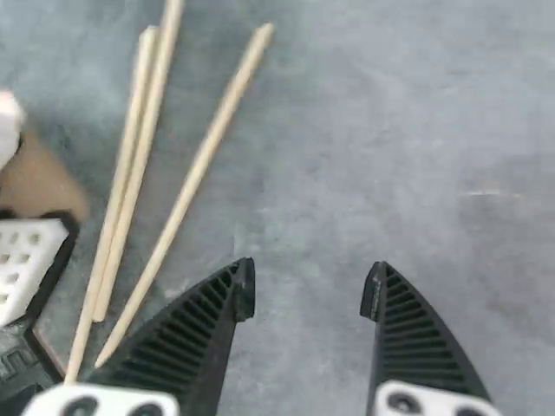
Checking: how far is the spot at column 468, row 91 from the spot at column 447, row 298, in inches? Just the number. 4.3
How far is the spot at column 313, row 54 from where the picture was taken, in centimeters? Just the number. 19.7
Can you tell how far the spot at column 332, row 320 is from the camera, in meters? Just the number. 0.204
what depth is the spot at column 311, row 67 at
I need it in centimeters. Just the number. 19.8
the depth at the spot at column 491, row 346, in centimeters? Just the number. 20.9
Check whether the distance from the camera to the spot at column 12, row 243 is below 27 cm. yes
